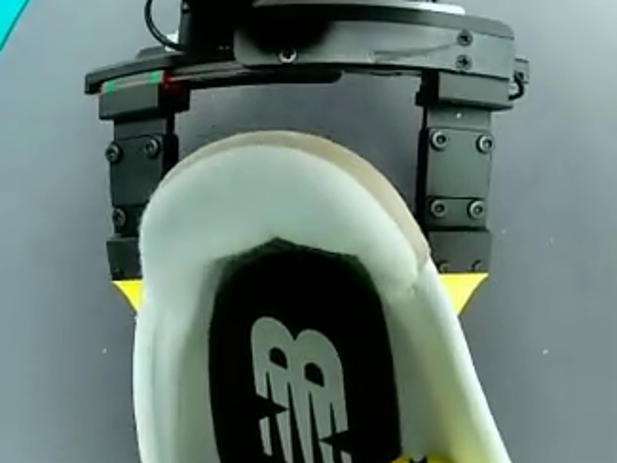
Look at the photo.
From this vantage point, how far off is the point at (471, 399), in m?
In this image, the depth of the point at (471, 399) is roughly 0.081 m.
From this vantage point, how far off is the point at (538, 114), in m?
In this image, the depth of the point at (538, 114) is roughly 0.205 m.
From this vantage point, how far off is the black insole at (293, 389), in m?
In this image, the depth of the black insole at (293, 389) is roughly 0.120 m.
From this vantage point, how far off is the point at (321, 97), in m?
In this image, the depth of the point at (321, 97) is roughly 0.205 m.
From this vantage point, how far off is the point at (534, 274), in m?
In this image, the depth of the point at (534, 274) is roughly 0.173 m.
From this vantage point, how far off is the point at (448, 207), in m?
In this image, the depth of the point at (448, 207) is roughly 0.111 m.
